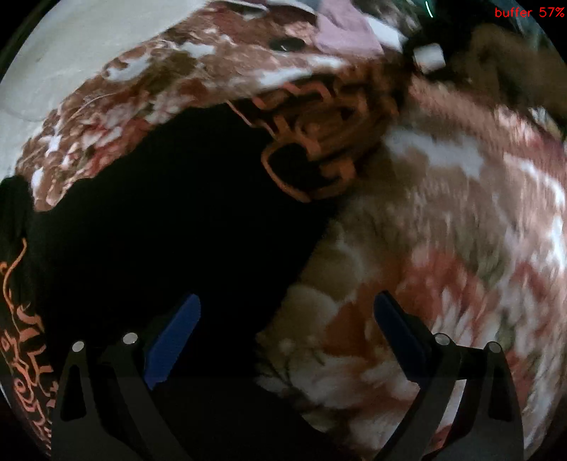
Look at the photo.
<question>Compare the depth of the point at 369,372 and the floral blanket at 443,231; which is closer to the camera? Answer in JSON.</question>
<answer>{"result": "point at 369,372"}</answer>
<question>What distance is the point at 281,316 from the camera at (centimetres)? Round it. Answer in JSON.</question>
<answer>{"result_cm": 14}</answer>
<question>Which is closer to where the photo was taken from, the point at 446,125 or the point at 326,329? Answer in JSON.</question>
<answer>{"result": "point at 326,329"}</answer>
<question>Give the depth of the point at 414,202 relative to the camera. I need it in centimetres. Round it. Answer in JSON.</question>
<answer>{"result_cm": 18}</answer>
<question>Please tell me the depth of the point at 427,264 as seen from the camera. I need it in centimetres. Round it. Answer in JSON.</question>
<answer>{"result_cm": 15}</answer>
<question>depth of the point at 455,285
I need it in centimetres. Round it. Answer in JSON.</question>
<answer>{"result_cm": 14}</answer>
